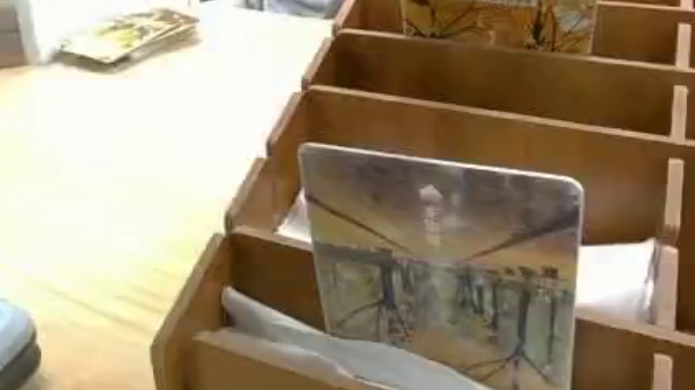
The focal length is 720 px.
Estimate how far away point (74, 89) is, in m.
0.50
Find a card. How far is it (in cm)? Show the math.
Position in the image: (443, 237)
Endpoints: (315, 260), (573, 295)
Apparent size = √((573 − 315)² + (295 − 260)²) = 260 px
True size ≈ 5.2 cm
Depth = focal length × true size / apparent size = 720 × 5.2 / 260 = 14.4 cm
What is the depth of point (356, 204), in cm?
14.0
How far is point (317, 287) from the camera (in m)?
0.17
